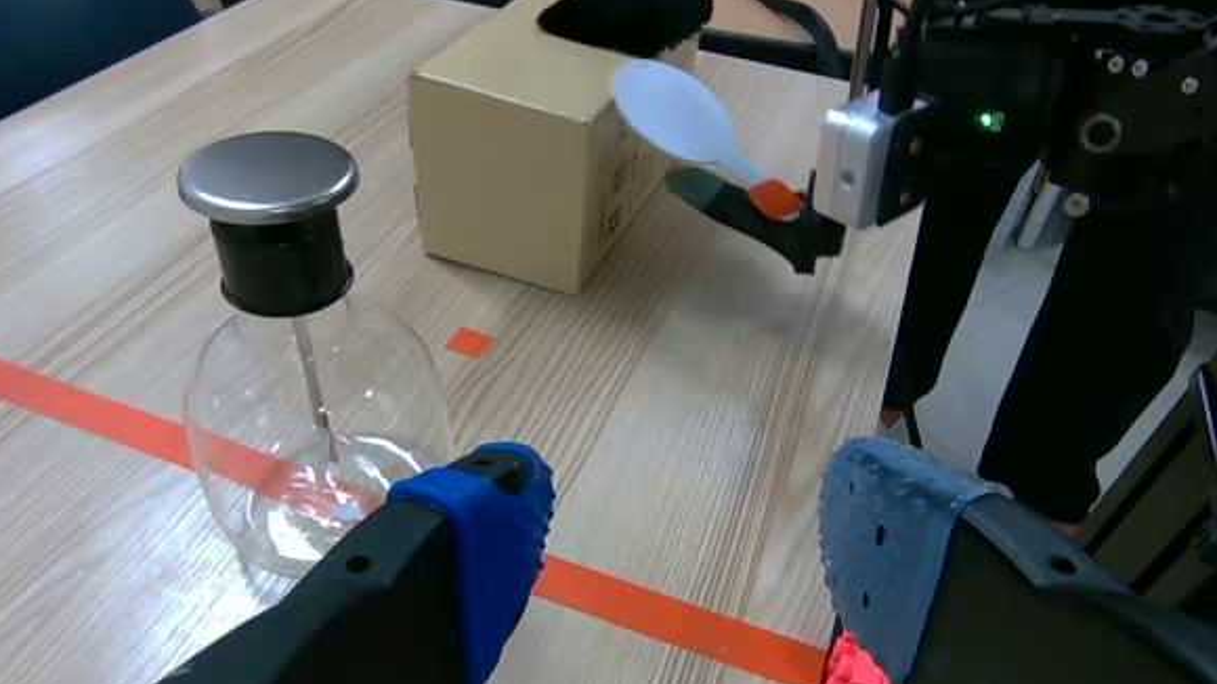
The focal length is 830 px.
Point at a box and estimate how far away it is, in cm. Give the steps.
Pixel: (534, 175)
Endpoints: (461, 37), (590, 271)
Size in pixels = sqrt((590 - 461)**2 + (271 - 37)**2) = 267 px
Real size ~ 13.6 cm
Depth = focal length * real size / size in pixels = 830 * 13.6 / 267 = 42.3 cm
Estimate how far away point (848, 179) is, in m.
0.30
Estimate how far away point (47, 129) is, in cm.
53.9
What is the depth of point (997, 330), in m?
1.71
